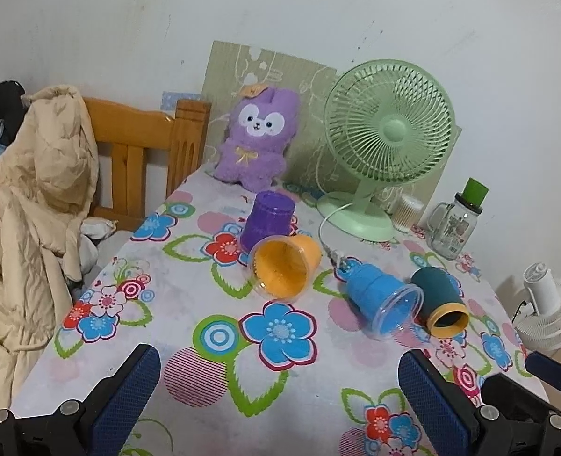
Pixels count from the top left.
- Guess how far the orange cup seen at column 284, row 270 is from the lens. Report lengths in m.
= 0.341
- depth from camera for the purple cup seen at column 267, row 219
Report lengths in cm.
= 36.7
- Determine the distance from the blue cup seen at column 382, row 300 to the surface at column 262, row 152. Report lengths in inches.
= 14.4
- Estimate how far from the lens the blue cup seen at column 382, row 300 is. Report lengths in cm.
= 29.6
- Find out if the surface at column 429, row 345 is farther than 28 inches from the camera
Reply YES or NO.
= NO
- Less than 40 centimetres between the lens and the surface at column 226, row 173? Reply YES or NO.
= NO
